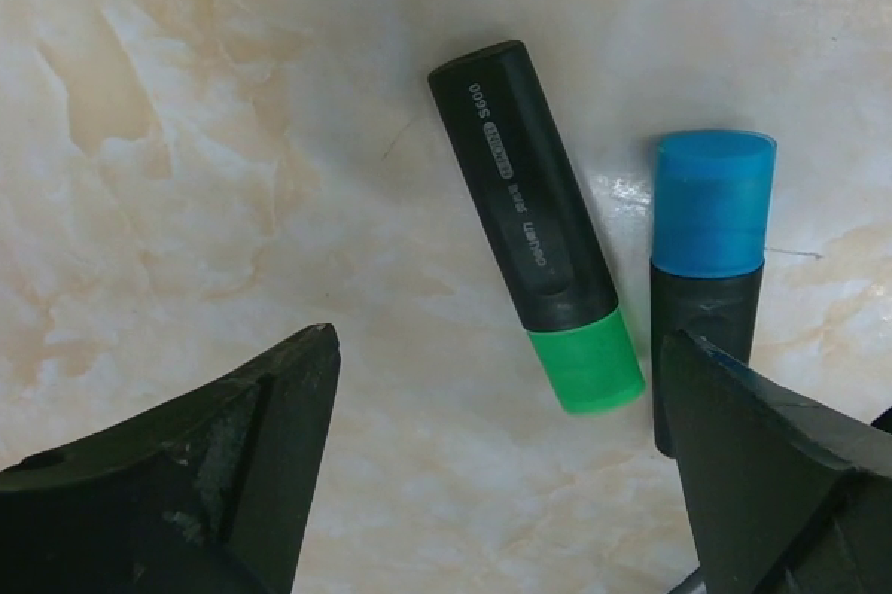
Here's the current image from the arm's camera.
Q1. What distance separates the blue-capped highlighter at pixel (709, 241) from the camera?
[a] 152 millimetres
[b] 278 millimetres
A1. [a] 152 millimetres

Q2. Does the blue-capped highlighter at pixel (709, 241) appear on the left or right relative to the tool tip?
[a] right
[b] left
A2. [a] right

Q3. Estimate how far the green-capped highlighter at pixel (530, 227) sits to the left or right of the gripper tips.
A3. 9 millimetres to the right

Q4. Give the along-axis distance from the fingertip plane to the green-capped highlighter at pixel (530, 227).
A4. 28 millimetres

